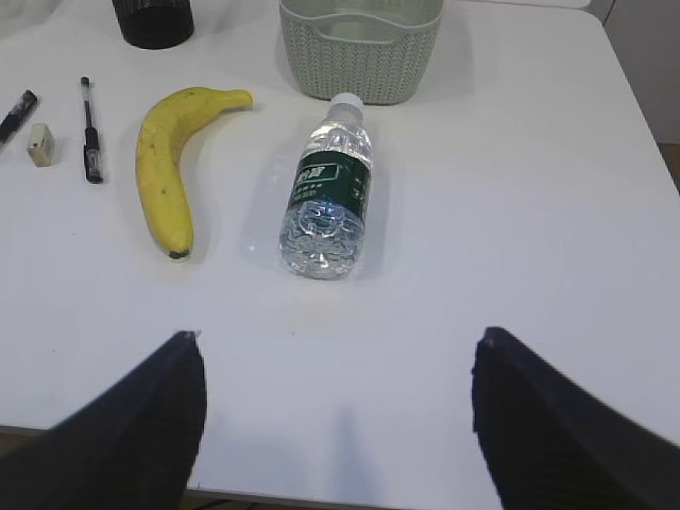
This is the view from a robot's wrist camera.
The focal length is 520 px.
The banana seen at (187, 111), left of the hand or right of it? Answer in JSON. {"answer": "left"}
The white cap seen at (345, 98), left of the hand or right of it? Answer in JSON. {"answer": "right"}
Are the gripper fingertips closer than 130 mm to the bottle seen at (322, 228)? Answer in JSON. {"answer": false}
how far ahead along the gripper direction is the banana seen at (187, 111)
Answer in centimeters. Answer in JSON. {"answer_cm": 37.0}
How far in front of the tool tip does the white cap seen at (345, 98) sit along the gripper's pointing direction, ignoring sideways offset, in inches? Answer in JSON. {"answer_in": 14.6}
